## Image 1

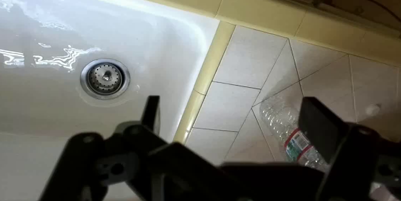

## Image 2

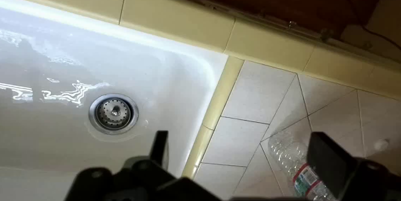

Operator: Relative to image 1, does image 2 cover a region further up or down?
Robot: up
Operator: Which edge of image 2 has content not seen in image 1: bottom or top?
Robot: top
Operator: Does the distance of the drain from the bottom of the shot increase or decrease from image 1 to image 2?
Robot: decrease
